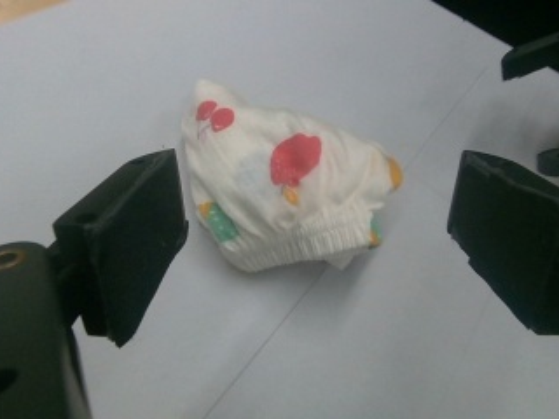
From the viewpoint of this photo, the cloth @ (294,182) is 195 mm away.
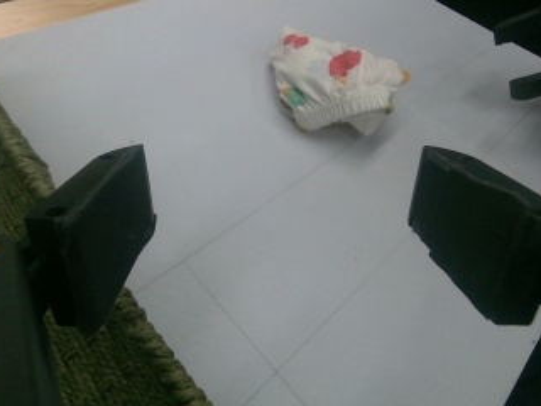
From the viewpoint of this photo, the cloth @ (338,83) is 310 mm away.
